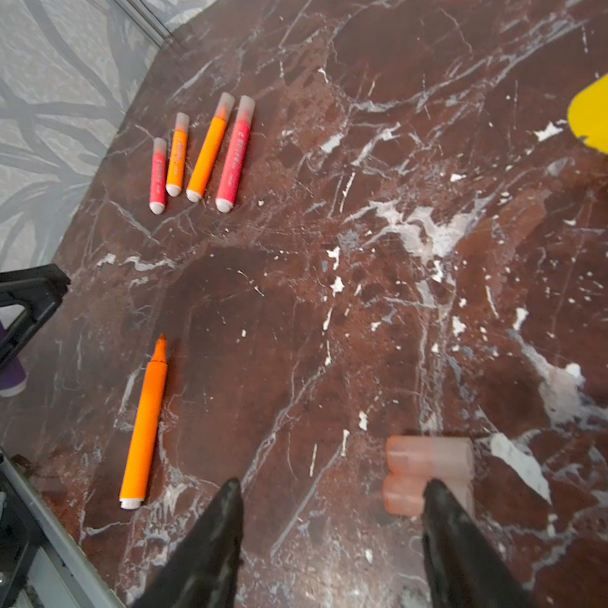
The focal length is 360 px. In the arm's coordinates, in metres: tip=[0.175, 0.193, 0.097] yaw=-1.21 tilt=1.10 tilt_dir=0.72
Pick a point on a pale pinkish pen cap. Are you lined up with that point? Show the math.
Pale pinkish pen cap: pixel (422, 456)
Going straight down, the gripper lands at: (441, 499)
Gap right in the picture ≈ -0.001 m
Gap up in the picture ≈ 0.015 m
Picture right, in the arm's axes = (cos(yaw), sin(yaw)) = (cos(-1.21), sin(-1.21)) = (0.353, -0.936)
Picture up, in the arm's axes = (-sin(yaw), cos(yaw)) = (0.936, 0.353)
Move = gap right × picture right + gap up × picture up = -0.001 × (0.353, -0.936) + 0.015 × (0.936, 0.353) = (0.014, 0.006) m
Target = tip + move = (0.175, 0.193) + (0.014, 0.006) = (0.189, 0.199) m
Distance to move = √(0.014² + 0.006²) = 0.015 m
Lined up (within 0.02 m)? 0.015 < 0.02, so yes
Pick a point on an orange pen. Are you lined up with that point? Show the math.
Orange pen: pixel (145, 427)
Going straight down, the gripper lands at: (441, 499)
Gap right in the picture ≈ -0.215 m
Gap up in the picture ≈ 0.049 m
Picture right, in the arm's axes = (cos(yaw), sin(yaw)) = (cos(-1.21), sin(-1.21)) = (0.353, -0.936)
Picture up, in the arm's axes = (-sin(yaw), cos(yaw)) = (0.936, 0.353)
Move = gap right × picture right + gap up × picture up = -0.215 × (0.353, -0.936) + 0.049 × (0.936, 0.353) = (-0.030, 0.219) m
Target = tip + move = (0.175, 0.193) + (-0.030, 0.219) = (0.145, 0.412) m
Distance to move = √((-0.030)² + 0.219²) = 0.221 m
Lined up (within 0.02 m)? 0.221 ≥ 0.02, so no
